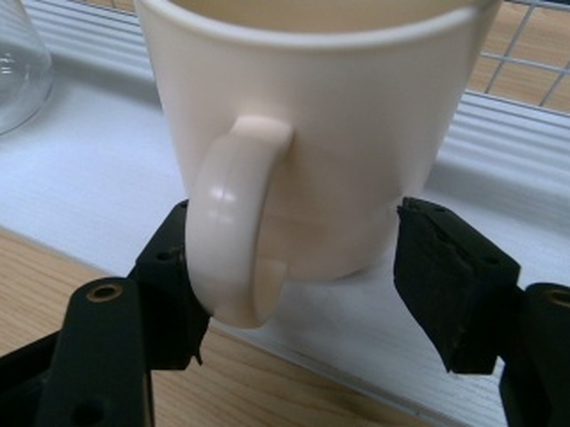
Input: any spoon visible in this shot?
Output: No, no spoon visible.
Input: Could you work out the distance between the cream mug near (317, 134) and the spot at pixel (339, 196) (inches)?
Output: 0.7
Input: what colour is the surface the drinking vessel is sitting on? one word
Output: White
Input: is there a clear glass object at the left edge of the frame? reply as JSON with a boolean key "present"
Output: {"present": true}
